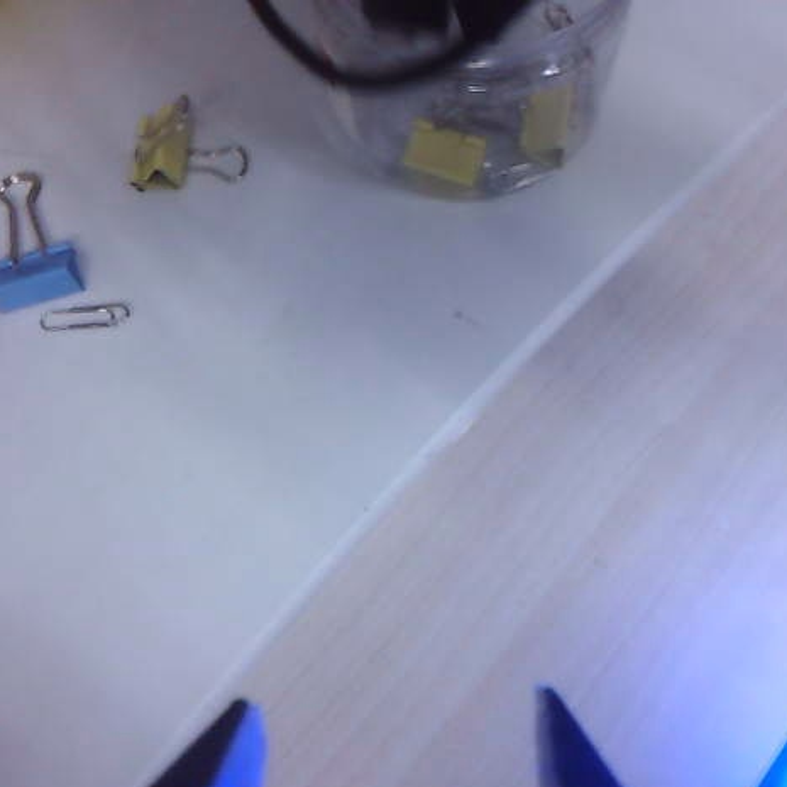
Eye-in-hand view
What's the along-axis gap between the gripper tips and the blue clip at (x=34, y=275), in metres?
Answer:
0.167
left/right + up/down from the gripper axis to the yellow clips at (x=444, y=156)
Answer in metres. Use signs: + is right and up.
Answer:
(-0.003, 0.027)
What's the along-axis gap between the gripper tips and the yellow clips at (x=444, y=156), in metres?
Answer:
0.209
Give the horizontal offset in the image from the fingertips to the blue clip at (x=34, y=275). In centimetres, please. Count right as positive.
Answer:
-13.0
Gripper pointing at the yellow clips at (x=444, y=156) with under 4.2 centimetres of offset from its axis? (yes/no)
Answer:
Yes.
